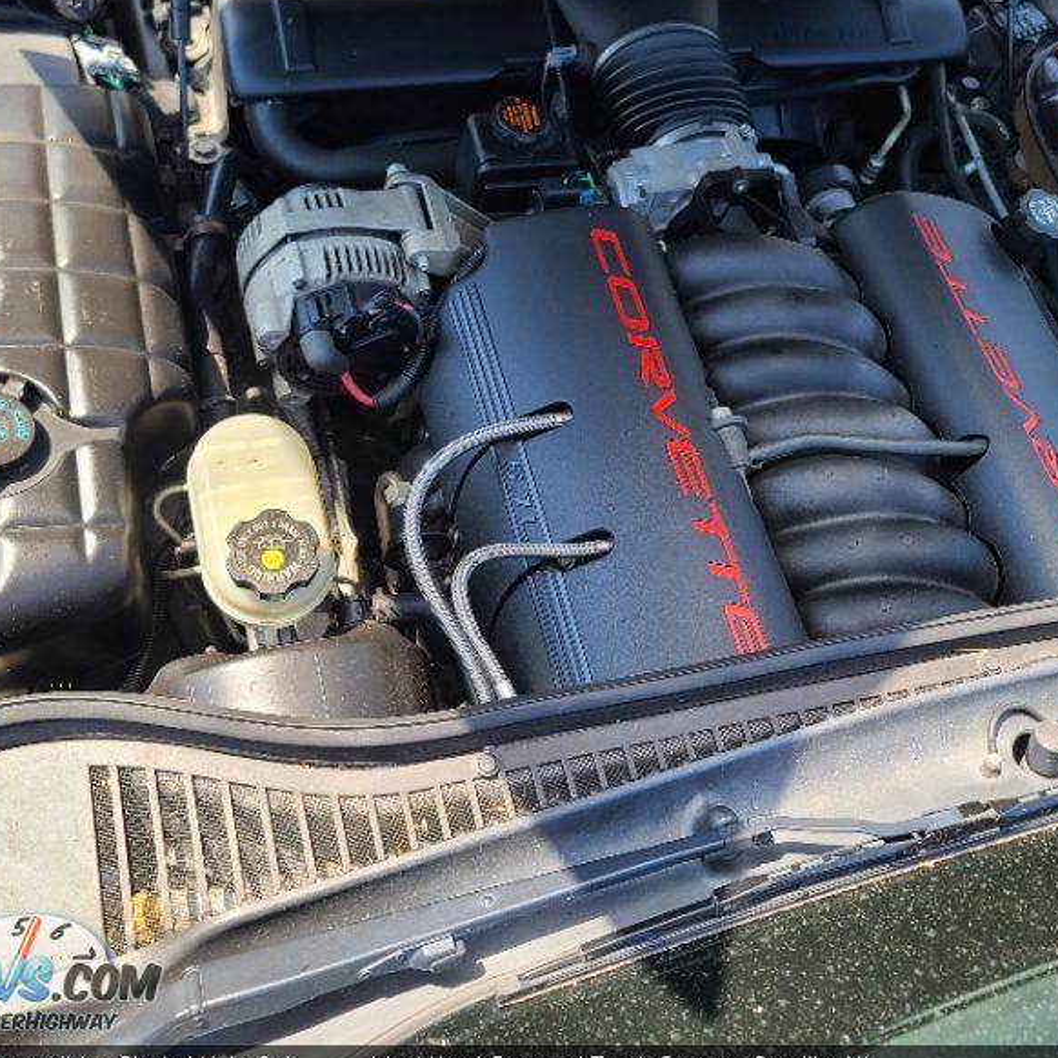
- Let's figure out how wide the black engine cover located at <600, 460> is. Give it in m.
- 0.203 m
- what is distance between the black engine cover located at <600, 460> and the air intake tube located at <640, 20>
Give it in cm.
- 45.3 cm
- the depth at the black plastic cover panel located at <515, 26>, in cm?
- 159.9 cm
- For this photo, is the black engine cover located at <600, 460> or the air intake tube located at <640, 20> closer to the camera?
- the black engine cover
